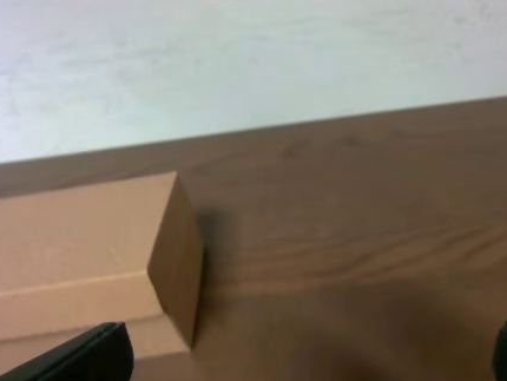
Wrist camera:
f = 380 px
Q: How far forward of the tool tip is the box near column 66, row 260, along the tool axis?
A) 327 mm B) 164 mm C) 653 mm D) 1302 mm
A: B
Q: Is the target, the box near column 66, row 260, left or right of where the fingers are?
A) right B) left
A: B
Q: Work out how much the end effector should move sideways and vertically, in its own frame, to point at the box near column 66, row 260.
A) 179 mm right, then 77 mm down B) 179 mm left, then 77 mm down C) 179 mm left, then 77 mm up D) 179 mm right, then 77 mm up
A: B
